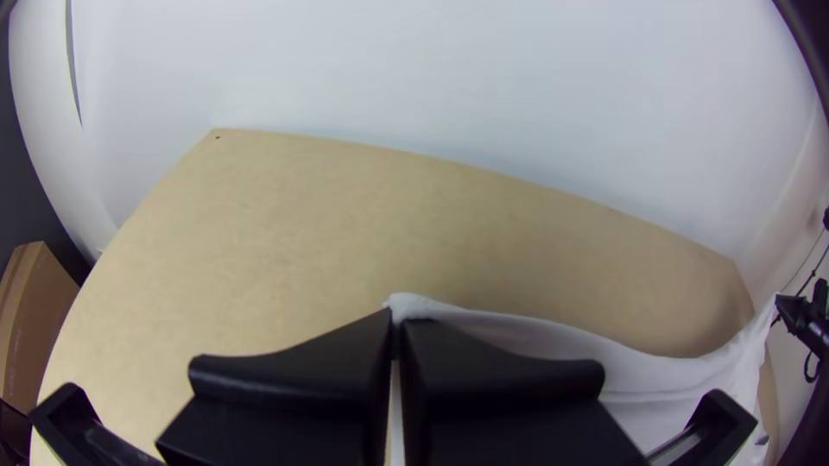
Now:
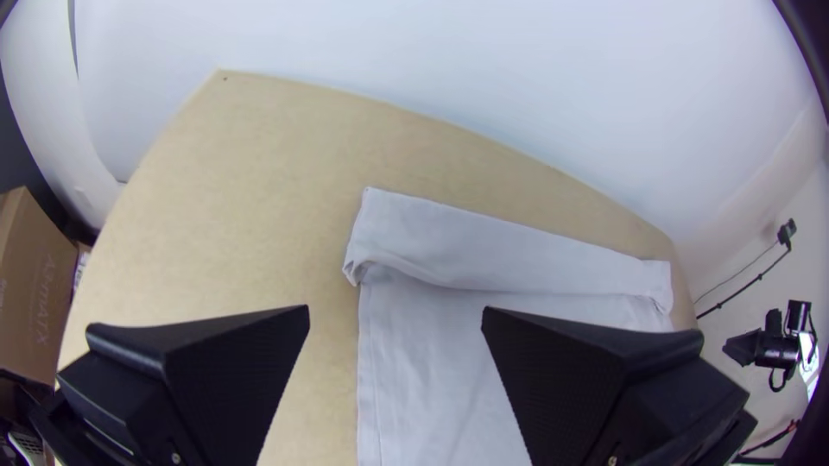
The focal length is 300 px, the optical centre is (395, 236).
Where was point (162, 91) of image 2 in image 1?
[164, 154]
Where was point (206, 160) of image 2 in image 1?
[184, 235]
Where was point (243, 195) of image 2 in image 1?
[221, 282]
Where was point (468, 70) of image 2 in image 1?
[505, 96]
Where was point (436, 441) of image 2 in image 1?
out of view
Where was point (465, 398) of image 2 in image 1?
out of view
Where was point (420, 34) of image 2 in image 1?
[439, 57]
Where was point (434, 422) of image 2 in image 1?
out of view
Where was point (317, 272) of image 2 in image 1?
hidden
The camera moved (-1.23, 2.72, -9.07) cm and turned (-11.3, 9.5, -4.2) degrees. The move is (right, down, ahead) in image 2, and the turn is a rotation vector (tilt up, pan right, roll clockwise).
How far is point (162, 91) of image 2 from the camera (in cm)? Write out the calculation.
Same point in image 1: (164, 154)
Lens distortion: too large to triangulate
Depth by eye ≈ 36.4 cm
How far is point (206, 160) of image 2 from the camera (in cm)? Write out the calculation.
Same point in image 1: (184, 235)
Lens distortion: too large to triangulate
Depth by eye ≈ 26.4 cm
